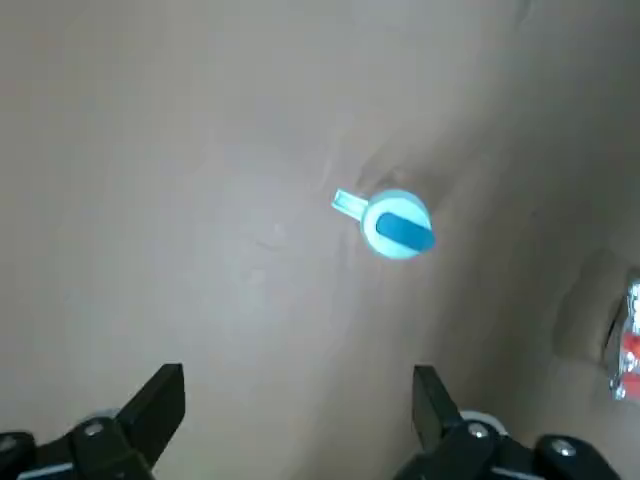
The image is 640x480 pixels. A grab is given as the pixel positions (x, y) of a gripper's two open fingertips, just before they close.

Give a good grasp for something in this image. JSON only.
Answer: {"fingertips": [[362, 248], [432, 199]]}

